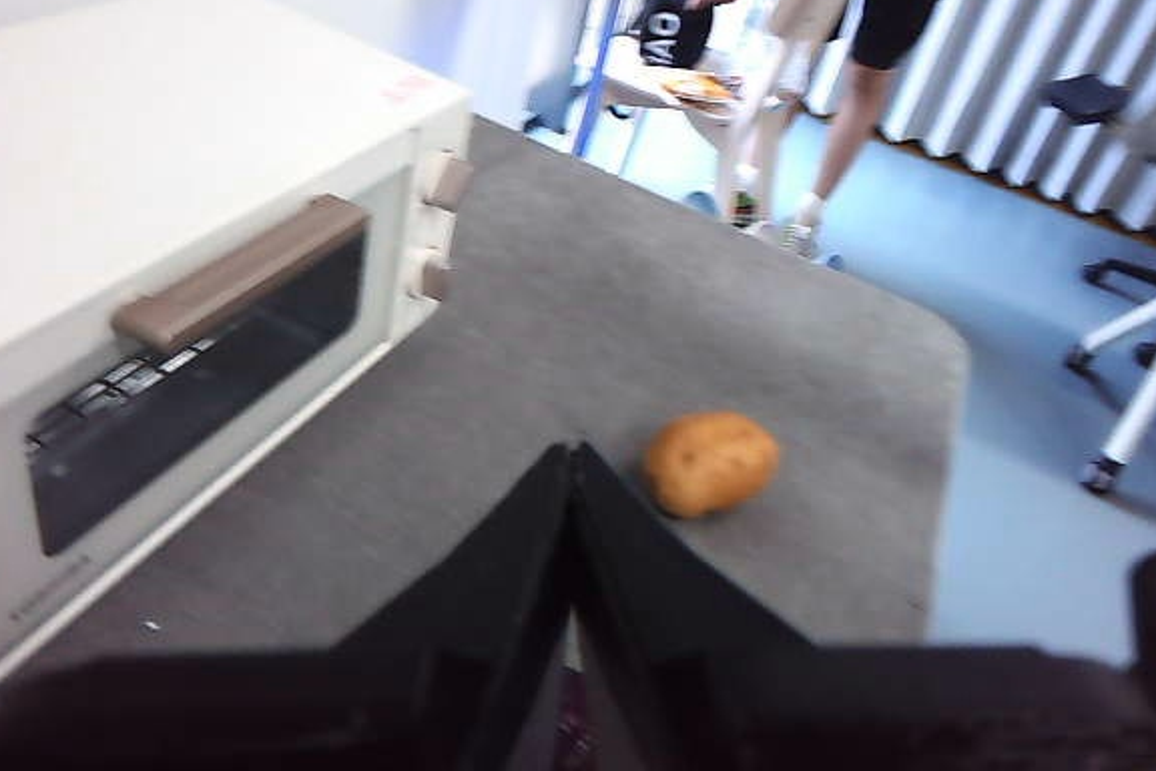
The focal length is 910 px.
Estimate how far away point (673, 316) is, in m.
0.78
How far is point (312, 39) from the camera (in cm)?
57.2
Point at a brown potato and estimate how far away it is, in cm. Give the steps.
Position in the image: (707, 460)
Endpoints: (647, 476), (778, 444)
Span in the image = sqrt((778 - 647)^2 + (476 - 444)^2) = 135 px
True span: about 9.2 cm
Distance from the camera = focal length * true span / span in the image = 910 * 9.2 / 135 = 62.0 cm
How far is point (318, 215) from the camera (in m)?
0.44
